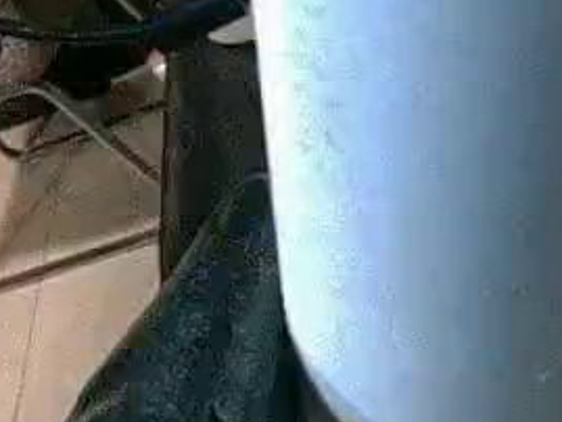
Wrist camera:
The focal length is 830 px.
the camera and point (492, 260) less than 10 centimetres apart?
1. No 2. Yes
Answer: 2
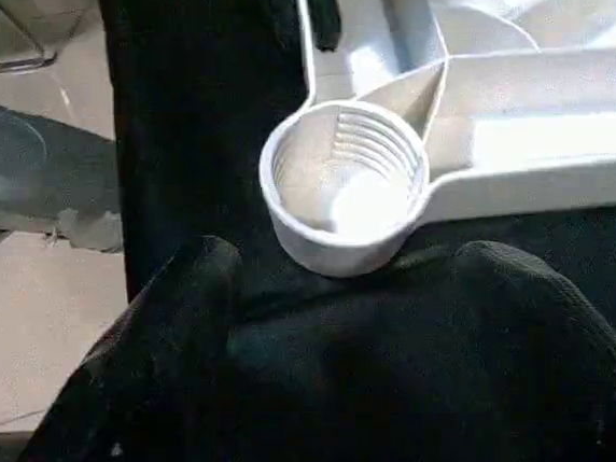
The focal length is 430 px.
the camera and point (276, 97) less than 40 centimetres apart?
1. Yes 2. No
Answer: 1
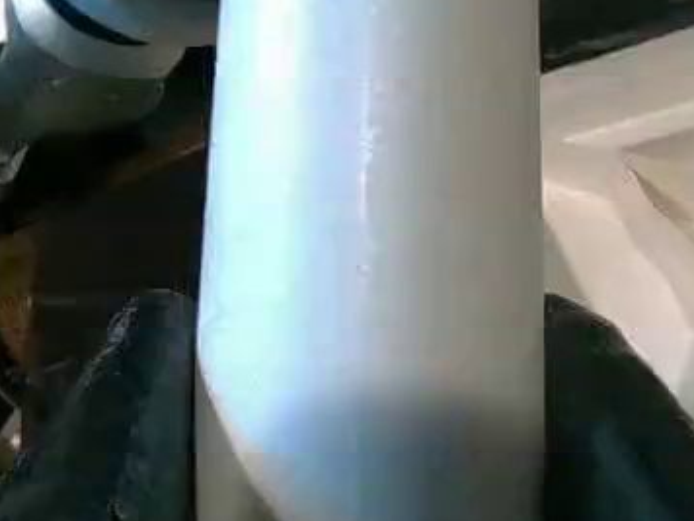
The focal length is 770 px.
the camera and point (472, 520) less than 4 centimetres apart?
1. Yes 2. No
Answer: 2
